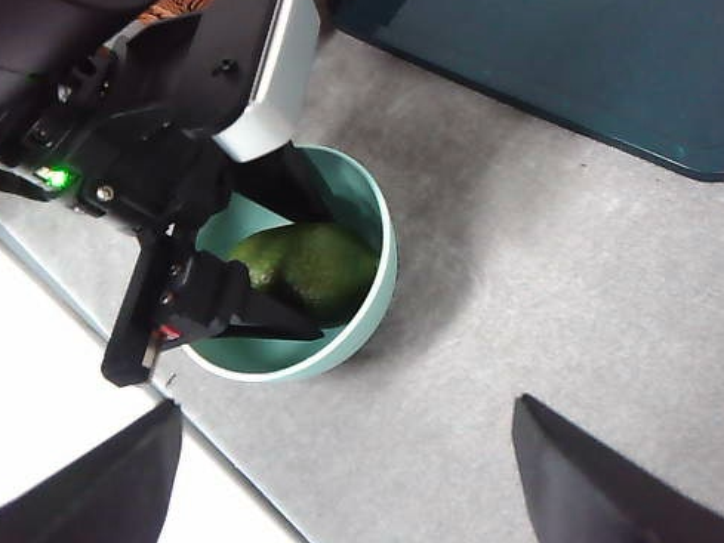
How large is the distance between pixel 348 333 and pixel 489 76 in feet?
0.571

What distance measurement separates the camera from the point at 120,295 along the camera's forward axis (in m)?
0.410

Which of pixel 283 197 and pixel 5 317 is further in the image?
pixel 5 317

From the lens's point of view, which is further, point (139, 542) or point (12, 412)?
point (12, 412)

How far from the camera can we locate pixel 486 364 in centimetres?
31.8

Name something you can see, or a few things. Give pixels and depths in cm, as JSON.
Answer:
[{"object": "dark tray", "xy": [600, 24], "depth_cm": 35.1}]

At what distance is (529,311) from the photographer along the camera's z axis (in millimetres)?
319

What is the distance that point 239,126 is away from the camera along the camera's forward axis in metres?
0.203

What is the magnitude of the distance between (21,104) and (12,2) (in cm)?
4.6

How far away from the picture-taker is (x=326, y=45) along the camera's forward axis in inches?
16.45

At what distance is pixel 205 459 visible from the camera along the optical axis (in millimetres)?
352

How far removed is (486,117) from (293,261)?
139 millimetres

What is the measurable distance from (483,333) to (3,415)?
298mm

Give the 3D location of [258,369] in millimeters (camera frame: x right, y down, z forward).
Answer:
(-48, 45, 309)

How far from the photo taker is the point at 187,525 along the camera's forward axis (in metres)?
0.343

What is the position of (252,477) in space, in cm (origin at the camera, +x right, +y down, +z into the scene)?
(-5.6, 10.5, 34.1)

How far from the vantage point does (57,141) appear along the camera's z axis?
0.214m

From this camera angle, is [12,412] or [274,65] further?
[12,412]
